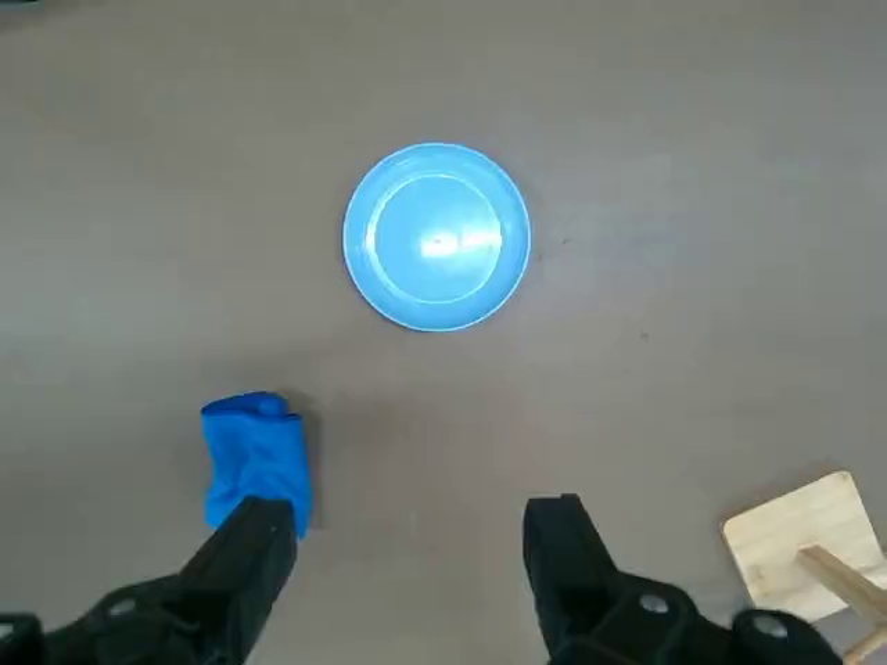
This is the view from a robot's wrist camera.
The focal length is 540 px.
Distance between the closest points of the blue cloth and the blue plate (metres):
0.14 m
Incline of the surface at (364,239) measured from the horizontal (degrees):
25°
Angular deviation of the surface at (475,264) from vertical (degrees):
89°
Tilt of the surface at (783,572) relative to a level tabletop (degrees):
2°
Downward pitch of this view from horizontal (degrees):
85°
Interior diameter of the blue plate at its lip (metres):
0.18 m
